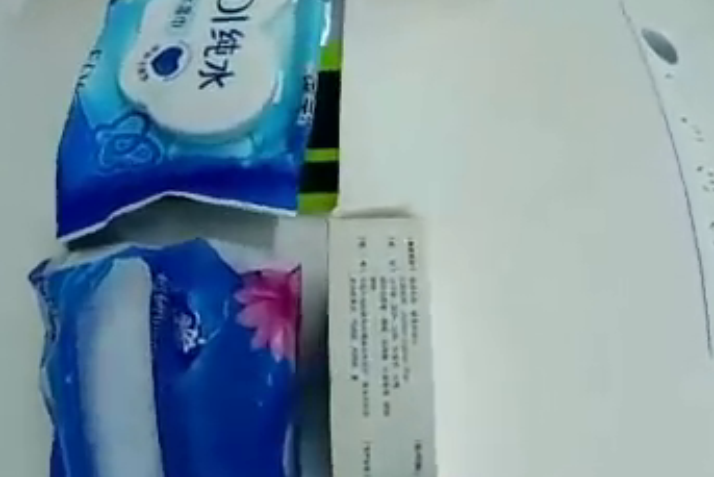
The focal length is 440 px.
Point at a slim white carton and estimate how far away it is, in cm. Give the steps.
Location: (386, 415)
Opposite edges: (329, 420), (433, 416)
Apparent size = √((433 - 329)² + (420 - 416)²) = 104 px
Actual size ≈ 2.7 cm
Depth = focal length × actual size / apparent size = 440 × 2.7 / 104 = 11.4 cm
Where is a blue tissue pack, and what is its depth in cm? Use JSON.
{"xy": [165, 405], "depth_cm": 10.5}
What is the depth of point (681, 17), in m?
0.30
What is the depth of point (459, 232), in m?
0.20
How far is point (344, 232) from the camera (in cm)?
12.3
